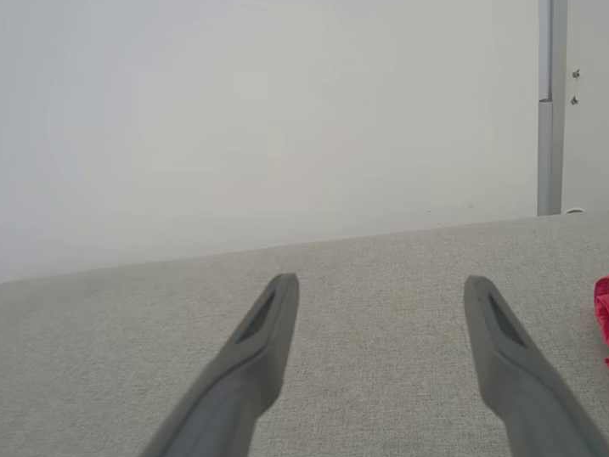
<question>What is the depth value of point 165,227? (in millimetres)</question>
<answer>722</answer>
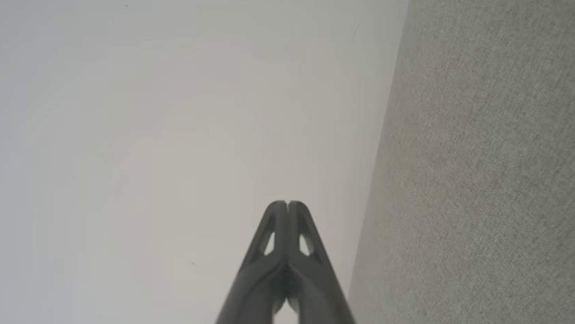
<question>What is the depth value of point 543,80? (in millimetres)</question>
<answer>158</answer>
